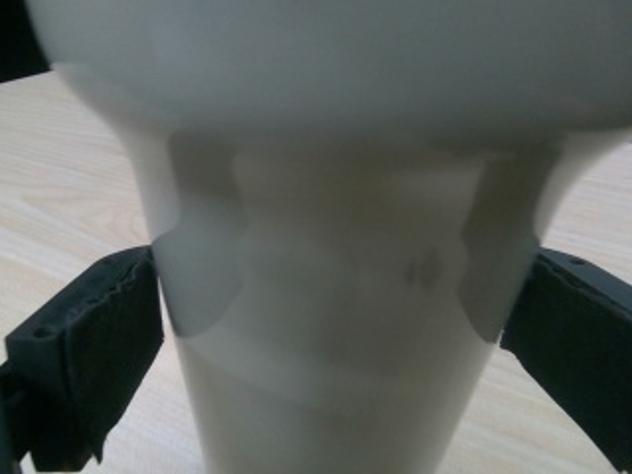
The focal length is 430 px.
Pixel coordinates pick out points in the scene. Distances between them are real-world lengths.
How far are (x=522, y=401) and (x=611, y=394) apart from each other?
0.430ft

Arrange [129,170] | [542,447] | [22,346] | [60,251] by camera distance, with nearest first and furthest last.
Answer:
[22,346], [542,447], [60,251], [129,170]

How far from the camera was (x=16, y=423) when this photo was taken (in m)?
0.06

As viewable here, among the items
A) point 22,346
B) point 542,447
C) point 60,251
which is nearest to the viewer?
point 22,346

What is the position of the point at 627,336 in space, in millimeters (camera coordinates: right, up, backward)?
(49, -16, -70)

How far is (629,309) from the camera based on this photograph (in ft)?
0.23

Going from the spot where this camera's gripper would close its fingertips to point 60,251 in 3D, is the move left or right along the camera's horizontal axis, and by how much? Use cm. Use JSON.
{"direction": "left", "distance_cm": 15.8}

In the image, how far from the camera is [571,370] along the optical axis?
8.0 centimetres

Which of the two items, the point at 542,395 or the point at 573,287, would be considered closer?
the point at 573,287

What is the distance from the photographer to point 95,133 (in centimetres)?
40.6

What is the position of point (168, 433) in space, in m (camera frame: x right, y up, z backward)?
(-0.058, -0.077, -0.164)

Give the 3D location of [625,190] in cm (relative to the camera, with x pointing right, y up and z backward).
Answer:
(25.1, 3.8, -36.1)

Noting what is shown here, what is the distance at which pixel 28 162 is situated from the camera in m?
0.35

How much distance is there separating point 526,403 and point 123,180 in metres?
0.30

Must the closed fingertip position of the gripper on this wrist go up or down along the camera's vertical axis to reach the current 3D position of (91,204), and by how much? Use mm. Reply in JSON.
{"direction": "up", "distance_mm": 30}

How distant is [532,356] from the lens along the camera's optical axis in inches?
3.55

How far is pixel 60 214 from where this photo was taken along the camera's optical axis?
0.934ft

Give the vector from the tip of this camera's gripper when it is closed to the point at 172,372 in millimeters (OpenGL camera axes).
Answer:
(-67, -54, -75)

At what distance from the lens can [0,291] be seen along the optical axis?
0.726 feet

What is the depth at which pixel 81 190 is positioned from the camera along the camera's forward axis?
31.3 centimetres

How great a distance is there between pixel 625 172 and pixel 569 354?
39.1 centimetres

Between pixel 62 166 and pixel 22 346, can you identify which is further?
pixel 62 166

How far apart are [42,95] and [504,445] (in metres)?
0.57

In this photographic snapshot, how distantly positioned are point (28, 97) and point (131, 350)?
537mm

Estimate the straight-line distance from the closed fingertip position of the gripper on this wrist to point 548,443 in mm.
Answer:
131

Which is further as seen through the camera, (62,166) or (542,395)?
(62,166)
